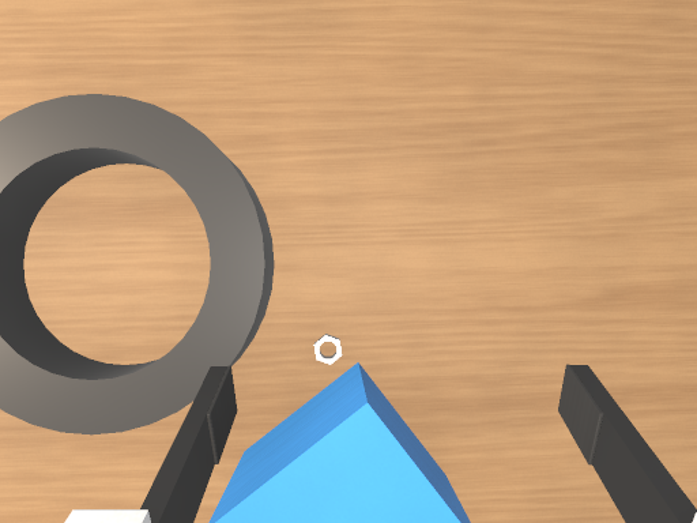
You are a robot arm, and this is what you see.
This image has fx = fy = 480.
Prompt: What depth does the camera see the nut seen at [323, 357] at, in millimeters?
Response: 176 mm.

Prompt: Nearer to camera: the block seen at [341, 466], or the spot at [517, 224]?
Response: The block seen at [341, 466].

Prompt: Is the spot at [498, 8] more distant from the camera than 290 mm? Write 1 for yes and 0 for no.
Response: 0

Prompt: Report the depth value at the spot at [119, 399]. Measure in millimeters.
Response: 155 mm.

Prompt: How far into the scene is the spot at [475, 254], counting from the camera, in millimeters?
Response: 183 mm.

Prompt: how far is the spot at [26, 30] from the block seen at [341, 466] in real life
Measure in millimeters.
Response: 193 mm.

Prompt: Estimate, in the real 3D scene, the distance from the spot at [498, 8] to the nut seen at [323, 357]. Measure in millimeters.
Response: 150 mm.

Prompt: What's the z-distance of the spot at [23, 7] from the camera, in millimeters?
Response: 180 mm.

